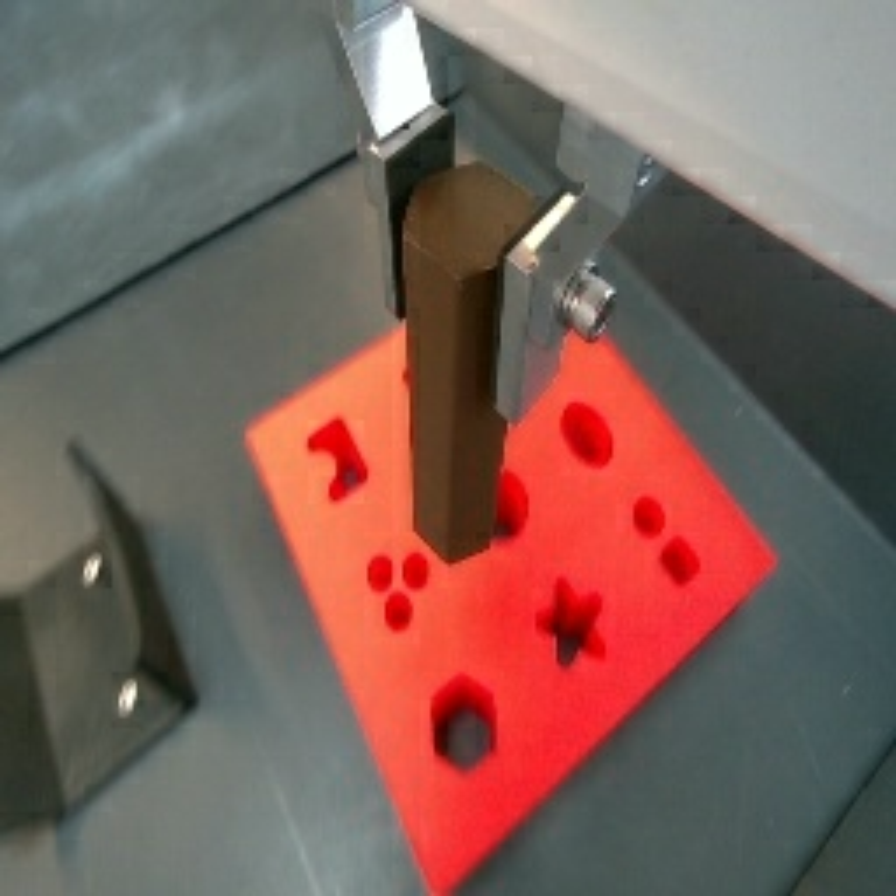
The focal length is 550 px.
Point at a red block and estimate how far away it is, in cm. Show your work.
Pixel: (477, 687)
Opposite edges: (340, 665), (663, 418)
Size in pixels = √((663 - 340)² + (665 - 418)²) = 407 px
Real size ≈ 22.3 cm
Depth = focal length × real size / size in pixels = 550 × 22.3 / 407 = 30.1 cm
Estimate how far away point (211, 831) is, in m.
0.299
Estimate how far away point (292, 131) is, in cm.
50.3
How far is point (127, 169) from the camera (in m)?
0.455
